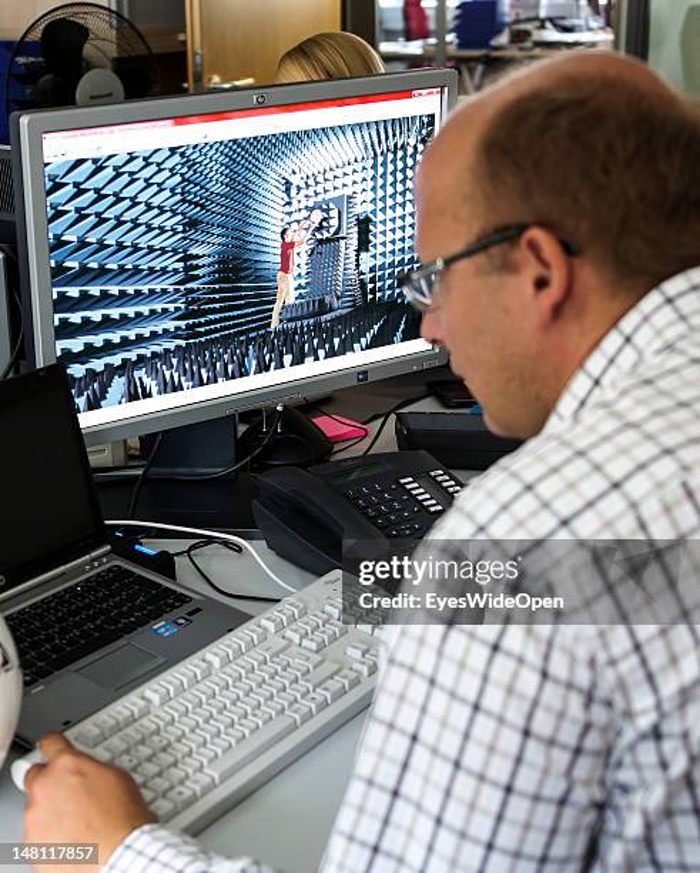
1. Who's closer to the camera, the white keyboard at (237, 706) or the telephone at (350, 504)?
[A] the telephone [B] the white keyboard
[B]
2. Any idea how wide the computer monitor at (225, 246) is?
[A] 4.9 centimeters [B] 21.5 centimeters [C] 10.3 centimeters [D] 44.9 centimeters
[D]
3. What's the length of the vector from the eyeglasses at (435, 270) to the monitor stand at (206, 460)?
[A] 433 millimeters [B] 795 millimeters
[B]
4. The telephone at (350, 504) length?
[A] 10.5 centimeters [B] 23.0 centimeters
[B]
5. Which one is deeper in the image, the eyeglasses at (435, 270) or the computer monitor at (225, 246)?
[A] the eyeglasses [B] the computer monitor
[B]
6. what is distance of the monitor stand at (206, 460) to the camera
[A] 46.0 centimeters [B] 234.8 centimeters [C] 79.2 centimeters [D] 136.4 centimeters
[B]
